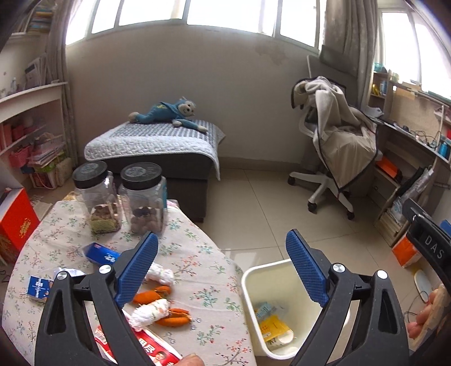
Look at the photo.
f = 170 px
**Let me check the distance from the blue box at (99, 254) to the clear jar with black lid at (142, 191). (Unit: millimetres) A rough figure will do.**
~164 millimeters.

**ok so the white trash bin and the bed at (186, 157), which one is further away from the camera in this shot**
The bed.

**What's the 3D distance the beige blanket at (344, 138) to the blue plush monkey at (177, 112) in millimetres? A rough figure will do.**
~879 millimeters.

